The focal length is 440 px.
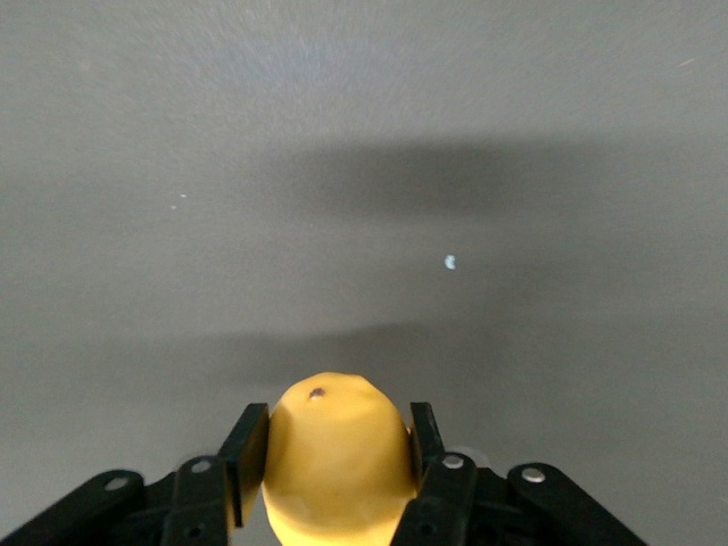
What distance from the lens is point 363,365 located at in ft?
0.727

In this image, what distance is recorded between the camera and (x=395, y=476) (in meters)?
0.132

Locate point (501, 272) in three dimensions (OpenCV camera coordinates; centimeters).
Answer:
(6.1, -0.3, 20.3)

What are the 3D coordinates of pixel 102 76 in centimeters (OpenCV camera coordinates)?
(-10.3, -7.9, 17.1)

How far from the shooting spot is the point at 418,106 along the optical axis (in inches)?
6.92

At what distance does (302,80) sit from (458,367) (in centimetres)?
15.1

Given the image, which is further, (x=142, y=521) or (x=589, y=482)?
(x=589, y=482)

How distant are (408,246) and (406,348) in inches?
2.08

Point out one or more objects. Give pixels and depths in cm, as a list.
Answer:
- potato (337, 466): 12.8 cm

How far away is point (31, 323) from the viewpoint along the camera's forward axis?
0.211m

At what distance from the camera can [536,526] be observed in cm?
9.8

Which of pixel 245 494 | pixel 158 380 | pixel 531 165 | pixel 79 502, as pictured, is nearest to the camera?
pixel 79 502

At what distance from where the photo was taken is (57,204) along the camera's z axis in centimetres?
18.9

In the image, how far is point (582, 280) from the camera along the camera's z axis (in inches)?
8.06

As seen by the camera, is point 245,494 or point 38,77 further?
point 38,77

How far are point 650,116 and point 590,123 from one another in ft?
0.078

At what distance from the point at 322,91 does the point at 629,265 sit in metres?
0.157

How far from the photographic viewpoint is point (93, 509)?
9.7 centimetres
